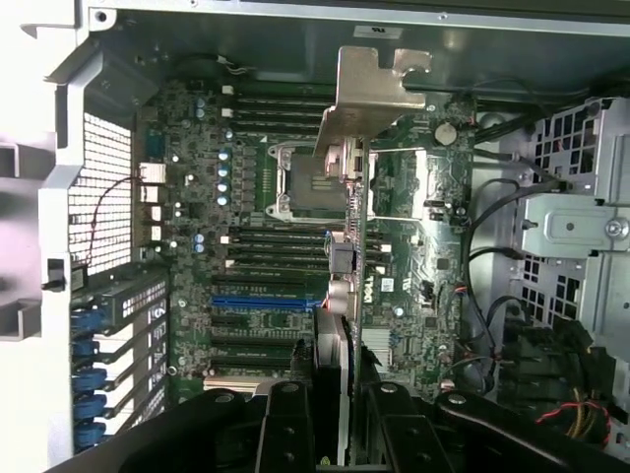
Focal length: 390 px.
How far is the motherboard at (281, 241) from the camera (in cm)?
36.7
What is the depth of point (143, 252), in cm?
34.5
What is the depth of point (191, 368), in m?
0.38
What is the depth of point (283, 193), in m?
0.36
